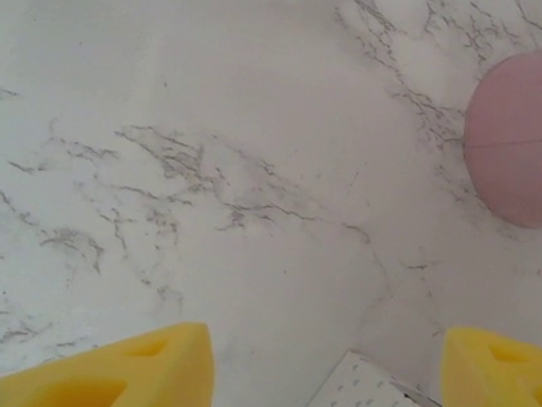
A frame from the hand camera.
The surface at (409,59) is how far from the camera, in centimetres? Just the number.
27.2
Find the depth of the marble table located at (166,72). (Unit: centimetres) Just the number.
23.7
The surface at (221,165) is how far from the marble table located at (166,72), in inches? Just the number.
1.9
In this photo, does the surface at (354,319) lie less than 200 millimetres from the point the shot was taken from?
No
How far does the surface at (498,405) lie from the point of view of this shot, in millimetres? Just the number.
64
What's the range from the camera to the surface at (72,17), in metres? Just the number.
0.225
